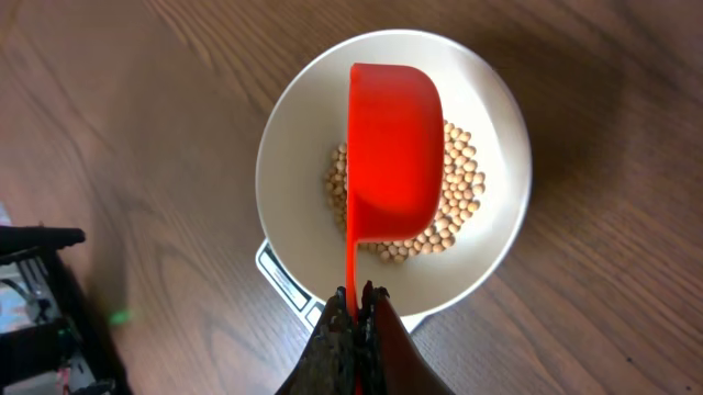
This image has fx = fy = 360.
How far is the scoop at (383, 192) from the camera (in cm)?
9.8
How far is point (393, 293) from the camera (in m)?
0.225
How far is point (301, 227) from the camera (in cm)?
25.4
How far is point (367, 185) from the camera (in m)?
0.088
